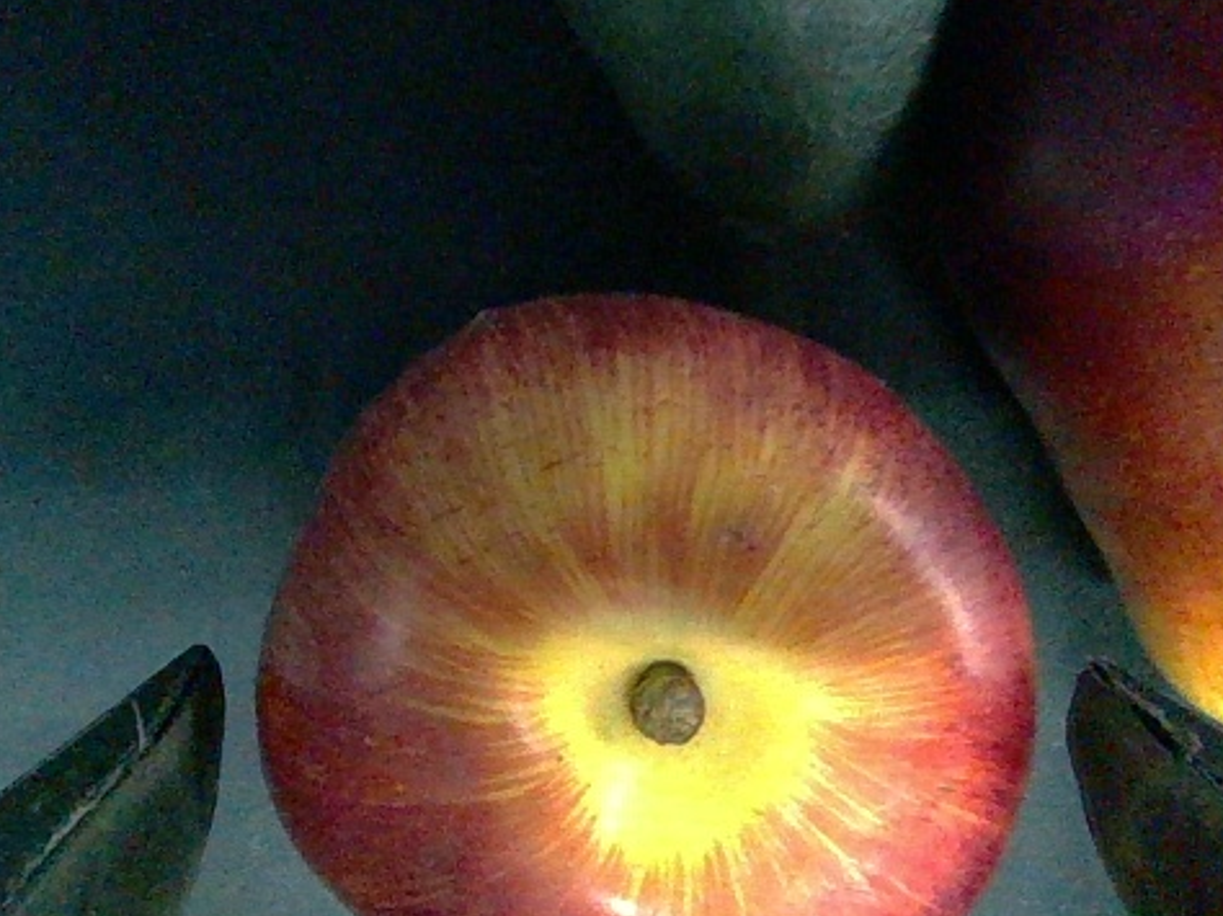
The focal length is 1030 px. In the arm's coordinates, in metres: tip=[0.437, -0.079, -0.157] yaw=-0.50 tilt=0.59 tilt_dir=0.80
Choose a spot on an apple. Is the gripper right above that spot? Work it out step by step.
Apple: at (648, 682)
Where the gripper would land: (641, 691)
Error right in the picture ~ -0.003 m
Error up in the picture ~ 0.003 m
Picture right, in the arm's axes = (cos(yaw), sin(yaw)) = (cos(-0.50), sin(-0.50)) = (0.878, -0.479)
Picture up, in the arm's axes = (-sin(yaw), cos(yaw)) = (0.479, 0.878)
Move = error right * picture right + error up * picture up = -0.003 * (0.878, -0.479) + 0.003 * (0.479, 0.878) = (-0.001, 0.004) m
Target = tip + move = (0.437, -0.079) + (-0.001, 0.004) = (0.436, -0.075) m
Length of the move = sqrt((-0.001)**2 + 0.004**2) = 0.004 m
Lined up (within 0.02 m)? 0.004 < 0.02, so yes
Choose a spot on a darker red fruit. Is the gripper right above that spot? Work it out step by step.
Darker red fruit: at (1180, 295)
Where the gripper would land: (641, 691)
Error right in the picture ~ 0.057 m
Error up in the picture ~ 0.041 m
Picture right, in the arm's axes = (cos(yaw), sin(yaw)) = (cos(-0.50), sin(-0.50)) = (0.878, -0.479)
Picture up, in the arm's axes = (-sin(yaw), cos(yaw)) = (0.479, 0.878)
Move = error right * picture right + error up * picture up = 0.057 * (0.878, -0.479) + 0.041 * (0.479, 0.878) = (0.070, 0.009) m
Target = tip + move = (0.437, -0.079) + (0.070, 0.009) = (0.507, -0.070) m
Length of the move = sqrt(0.070**2 + 0.009**2) = 0.071 m
Lined up (within 0.02 m)? 0.071 >= 0.02, so no
